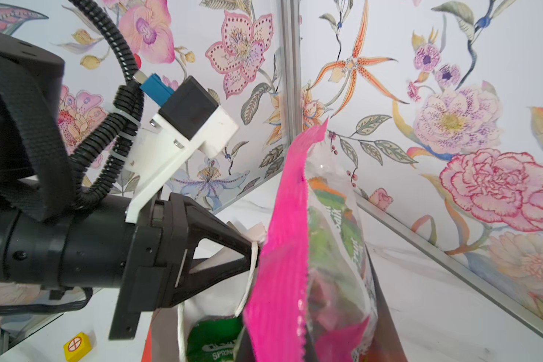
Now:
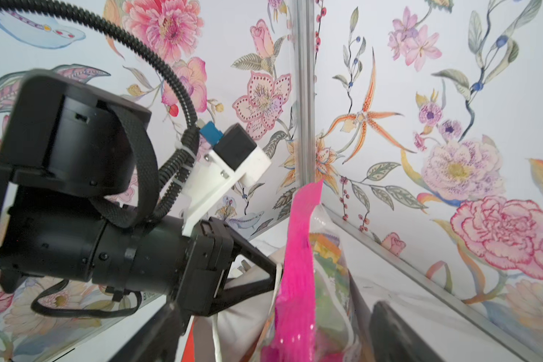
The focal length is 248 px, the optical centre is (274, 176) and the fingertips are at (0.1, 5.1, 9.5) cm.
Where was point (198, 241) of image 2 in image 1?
[138, 234]
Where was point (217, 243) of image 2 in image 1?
[166, 234]
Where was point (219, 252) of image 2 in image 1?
[169, 245]
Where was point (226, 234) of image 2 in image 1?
[181, 219]
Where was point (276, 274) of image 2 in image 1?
[251, 254]
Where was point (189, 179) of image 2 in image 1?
[132, 151]
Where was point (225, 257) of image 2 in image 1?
[178, 248]
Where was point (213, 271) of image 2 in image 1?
[163, 266]
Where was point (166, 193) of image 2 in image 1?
[103, 170]
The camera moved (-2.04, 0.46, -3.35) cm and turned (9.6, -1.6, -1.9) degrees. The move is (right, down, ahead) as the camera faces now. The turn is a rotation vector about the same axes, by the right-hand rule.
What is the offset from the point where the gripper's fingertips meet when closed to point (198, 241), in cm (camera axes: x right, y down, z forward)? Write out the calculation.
Match in image 1: (138, 234)
Lens distortion: small
Without the rotation = (138, 234) rotated by (-9.6, 1.6, 1.9) degrees = (137, 274)
Parallax in x = 137 - 198 = -61 px
Pixels from centre = 137 - 274 = -137 px
Depth = (focal length * move right - pixels from centre * move ahead) / parallax = (248 * (-2.04) - (-137) * (-3.35)) / (-61) = (-505.92 - 458.95) / (-61) = -964.87 / (-61) = 15.8 cm
Right of the camera: about -4.8 cm
Down from the camera: about 3.9 cm
Offset = (right, down, depth) - fingertips = (-4.8, 3.9, 15.8) - (0.1, 5.1, 9.5) = (-4.9, -1.2, 6.3) cm
Between the fingers? no
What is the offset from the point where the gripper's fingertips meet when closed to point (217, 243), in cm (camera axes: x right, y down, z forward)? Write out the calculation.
Match in image 1: (166, 234)
Lens distortion: small
Without the rotation = (166, 234) rotated by (-9.6, 1.6, 1.9) degrees = (166, 275)
Parallax in x = 166 - 217 = -51 px
Pixels from centre = 166 - 274 = -108 px
Depth = (focal length * move right - pixels from centre * move ahead) / parallax = (248 * (-2.04) - (-108) * (-3.35)) / (-51) = (-505.92 - 361.8) / (-51) = -867.72 / (-51) = 17.0 cm
Right of the camera: about -3.9 cm
Down from the camera: about 4.3 cm
Offset = (right, down, depth) - fingertips = (-3.9, 4.3, 17.0) - (0.1, 5.1, 9.5) = (-4.0, -0.8, 7.5) cm
Between the fingers? no
